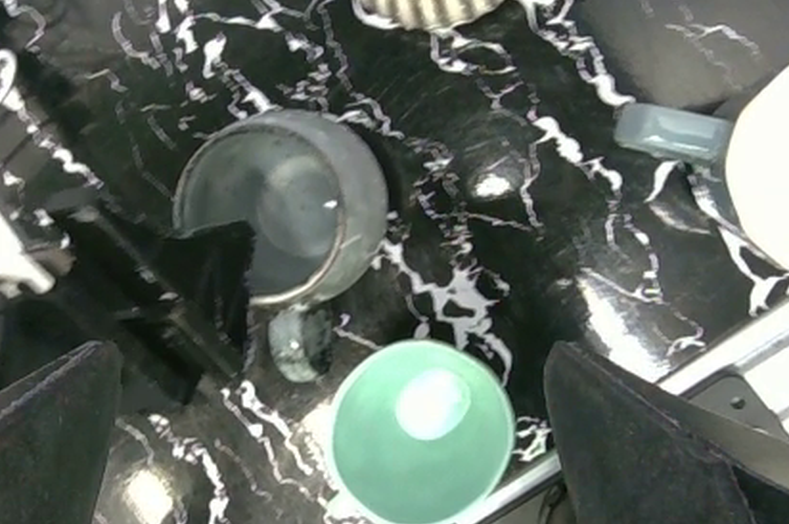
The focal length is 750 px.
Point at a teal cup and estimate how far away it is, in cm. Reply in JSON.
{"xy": [422, 417], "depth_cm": 40.7}
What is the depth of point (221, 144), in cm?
34.6
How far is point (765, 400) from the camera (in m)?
0.37
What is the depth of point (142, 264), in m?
0.25
